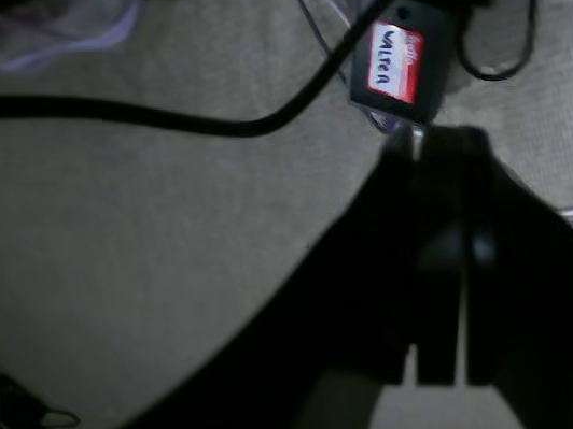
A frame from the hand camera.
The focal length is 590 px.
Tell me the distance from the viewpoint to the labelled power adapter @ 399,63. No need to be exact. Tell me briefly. Maybe 59cm.
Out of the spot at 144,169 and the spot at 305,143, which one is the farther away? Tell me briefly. the spot at 144,169
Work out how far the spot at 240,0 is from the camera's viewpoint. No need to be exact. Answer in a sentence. Its depth is about 75cm.
